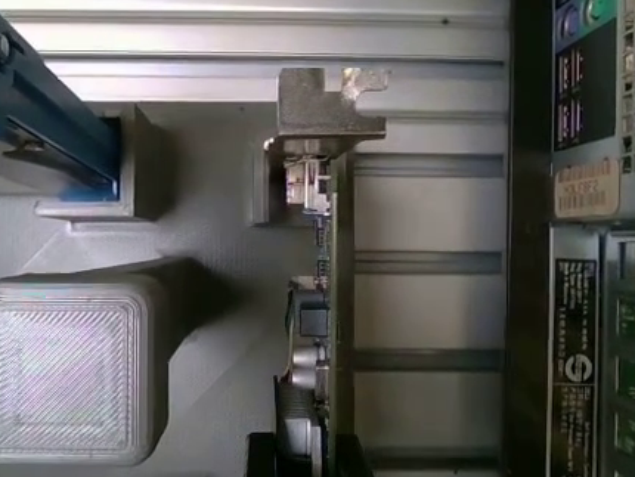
Question: How far back from the lens is the spot at (27, 245) in cm? Leave out the unit.
Answer: 21.6

Question: Where along the depth axis is the spot at (195, 294), counting from the camera in cm? Leave out the unit.
Answer: 22.4

Question: In this picture, how far from the camera is the spot at (629, 151) in cm? Leave out the unit.
Answer: 18.0

Question: how far away is the spot at (167, 9) from the spot at (561, 383)
(in cm) Leave out the unit.
Answer: 21.1

Question: What distance is there between the spot at (397, 89) and the spot at (146, 232) in cm? Leave out the unit.
Answer: 11.7

